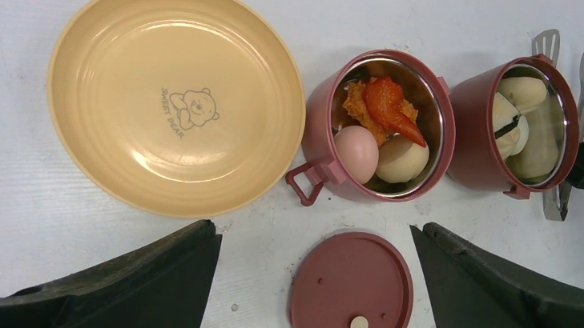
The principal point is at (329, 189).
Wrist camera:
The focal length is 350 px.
Prompt: What move, in cm along the camera axes (x right, y down, z forward), would bring the gripper's fingertips exactly to the maroon lid?
Response: 3.1, 8.0, 22.5

Prompt: The camera defines the axes x right, y down, z forward. What's the position of the pinkish egg relative to it in cm?
Response: 2.3, -4.7, 33.4

